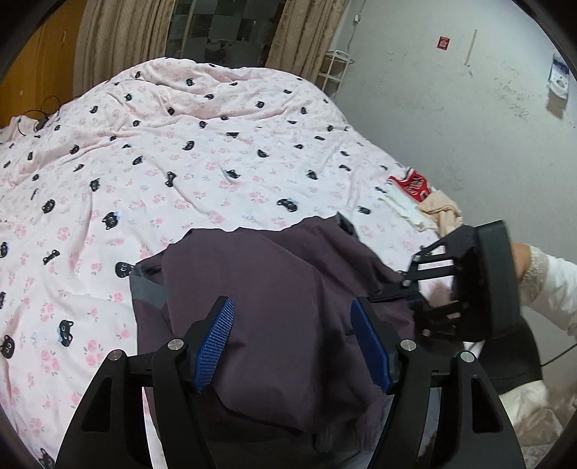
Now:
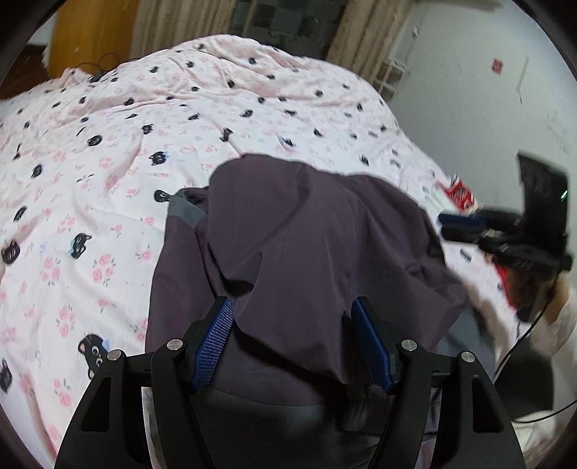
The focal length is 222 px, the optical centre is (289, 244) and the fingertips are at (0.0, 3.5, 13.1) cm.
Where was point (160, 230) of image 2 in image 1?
[130, 307]
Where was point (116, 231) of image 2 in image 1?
[92, 315]
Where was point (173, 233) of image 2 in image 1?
[142, 317]
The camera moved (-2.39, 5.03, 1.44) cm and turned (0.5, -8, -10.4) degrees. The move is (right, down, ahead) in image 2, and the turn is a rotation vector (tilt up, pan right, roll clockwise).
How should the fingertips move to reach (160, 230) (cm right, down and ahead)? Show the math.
Match in image 1: (130, 307)
Lens distortion: too large to triangulate
Depth ≈ 18.2 cm
Right of the camera ≈ -12.0 cm
Down from the camera ≈ -1.3 cm
Offset = (right, down, depth) - fingertips = (-12.0, -1.3, 18.2) - (0.0, 3.5, 13.1) = (-12.0, -4.8, 5.1) cm
Between the fingers? no
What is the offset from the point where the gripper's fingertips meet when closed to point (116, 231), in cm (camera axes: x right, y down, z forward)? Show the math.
Match in image 1: (92, 315)
Lens distortion: too large to triangulate
Depth ≈ 16.2 cm
Right of the camera ≈ -16.3 cm
Down from the camera ≈ -1.2 cm
Offset = (right, down, depth) - fingertips = (-16.3, -1.2, 16.2) - (0.0, 3.5, 13.1) = (-16.3, -4.7, 3.1) cm
Between the fingers? no
